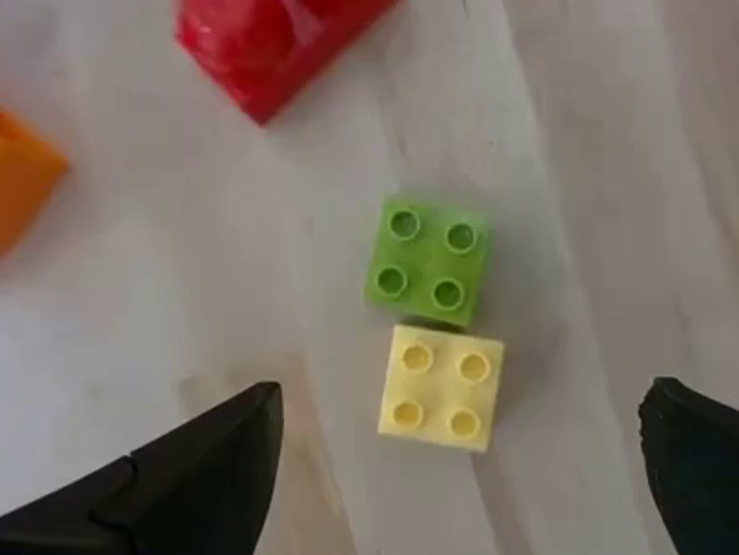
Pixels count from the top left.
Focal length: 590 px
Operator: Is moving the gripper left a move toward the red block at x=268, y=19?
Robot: Yes.
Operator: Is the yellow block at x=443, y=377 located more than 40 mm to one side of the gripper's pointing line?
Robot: No.
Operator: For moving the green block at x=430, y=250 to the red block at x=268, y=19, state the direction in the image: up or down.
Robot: up
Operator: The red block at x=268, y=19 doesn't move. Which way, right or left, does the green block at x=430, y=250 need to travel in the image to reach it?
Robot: left
